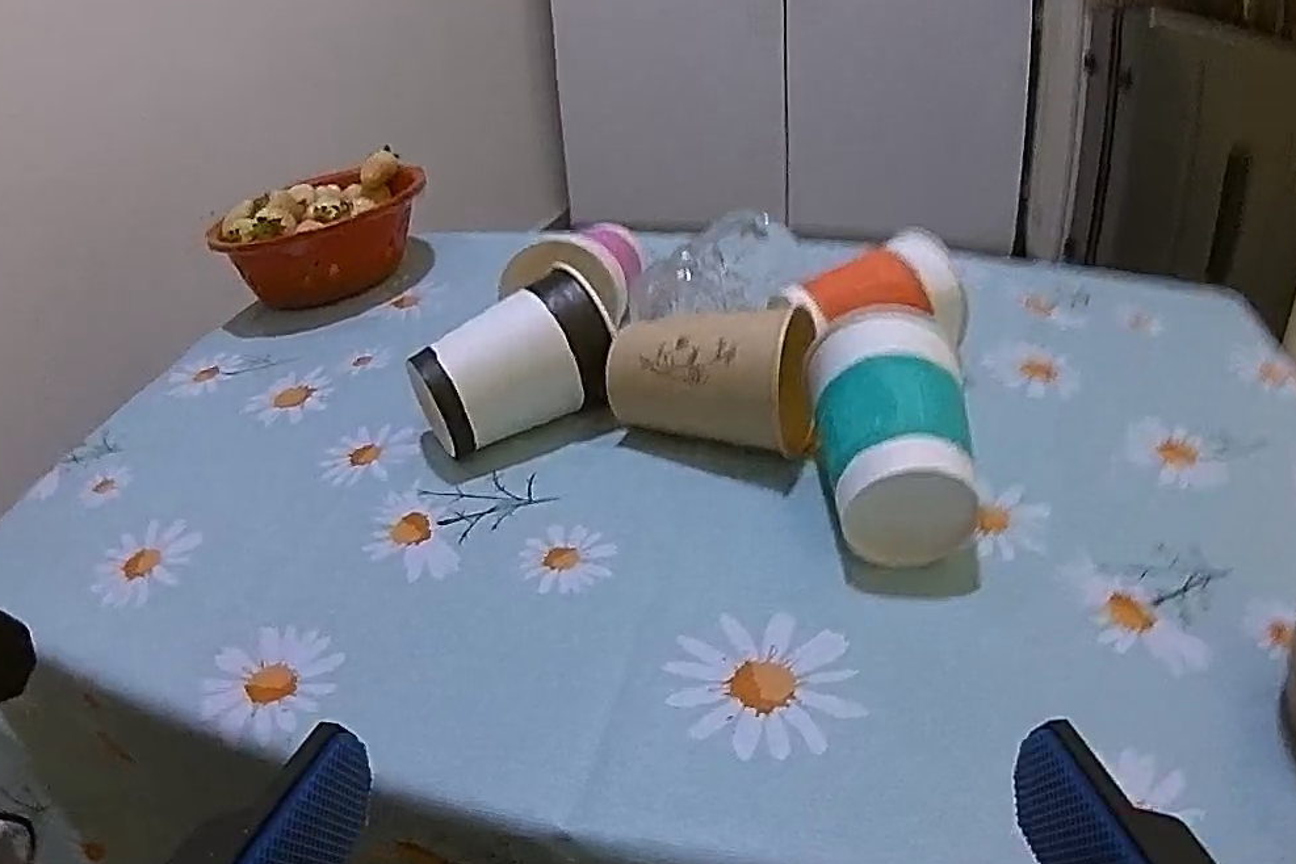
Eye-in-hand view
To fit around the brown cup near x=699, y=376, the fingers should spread 5.6 centimetres.
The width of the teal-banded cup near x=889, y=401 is 5.9 centimetres.
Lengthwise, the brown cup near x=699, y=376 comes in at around 9.2 centimetres.
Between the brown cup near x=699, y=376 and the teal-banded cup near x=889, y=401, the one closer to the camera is the teal-banded cup.
